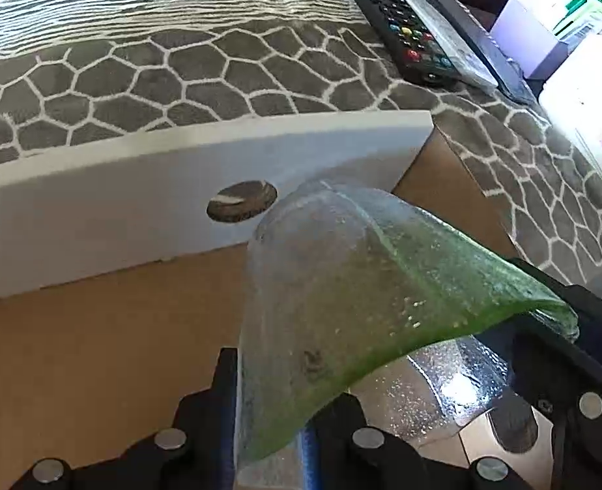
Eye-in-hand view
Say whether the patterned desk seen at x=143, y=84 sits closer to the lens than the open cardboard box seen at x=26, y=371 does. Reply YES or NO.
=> NO.
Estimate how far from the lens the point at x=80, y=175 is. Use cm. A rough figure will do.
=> About 9 cm from the camera.
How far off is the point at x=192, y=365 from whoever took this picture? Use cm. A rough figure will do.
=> About 14 cm.
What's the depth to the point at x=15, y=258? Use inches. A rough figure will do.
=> About 4 in from the camera.
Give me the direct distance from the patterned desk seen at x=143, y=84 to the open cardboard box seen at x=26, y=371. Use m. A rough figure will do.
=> Around 0.15 m.
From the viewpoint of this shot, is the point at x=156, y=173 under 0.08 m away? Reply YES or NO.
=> NO.
